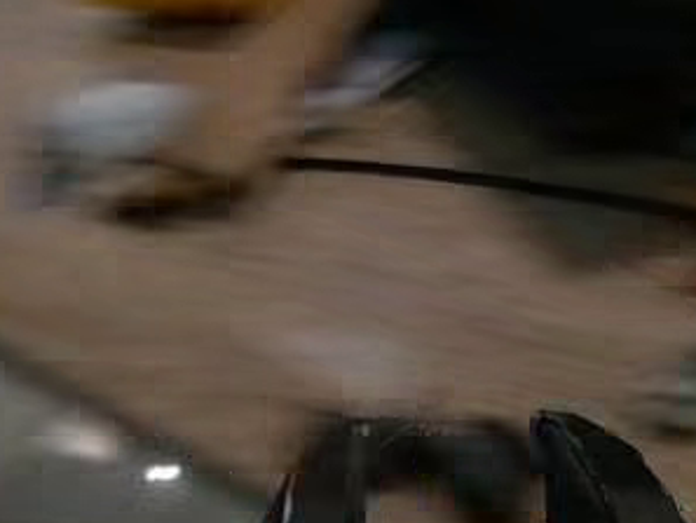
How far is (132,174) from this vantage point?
0.232m

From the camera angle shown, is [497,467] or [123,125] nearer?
[497,467]

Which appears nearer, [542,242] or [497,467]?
[497,467]

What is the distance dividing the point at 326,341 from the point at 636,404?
0.211 feet

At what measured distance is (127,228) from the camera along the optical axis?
0.748 ft

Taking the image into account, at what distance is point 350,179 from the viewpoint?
0.829ft

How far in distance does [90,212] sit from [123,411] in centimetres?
6.8

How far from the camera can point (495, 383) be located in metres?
0.192

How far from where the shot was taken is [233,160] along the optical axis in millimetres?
231

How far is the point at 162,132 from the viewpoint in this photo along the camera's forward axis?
0.787 ft

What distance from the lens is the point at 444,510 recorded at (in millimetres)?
162

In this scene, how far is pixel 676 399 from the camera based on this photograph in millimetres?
190

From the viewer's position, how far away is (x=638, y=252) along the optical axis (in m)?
0.231

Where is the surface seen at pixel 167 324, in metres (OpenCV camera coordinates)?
(-0.038, 0.014, 0.202)

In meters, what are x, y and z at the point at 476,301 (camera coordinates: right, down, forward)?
(0.029, 0.009, 0.214)

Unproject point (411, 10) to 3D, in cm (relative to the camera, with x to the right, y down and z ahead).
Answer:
(2.1, -8.1, 31.5)

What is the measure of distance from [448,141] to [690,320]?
0.297 feet

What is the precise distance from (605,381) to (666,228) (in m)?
0.062

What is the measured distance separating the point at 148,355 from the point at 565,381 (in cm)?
8.5
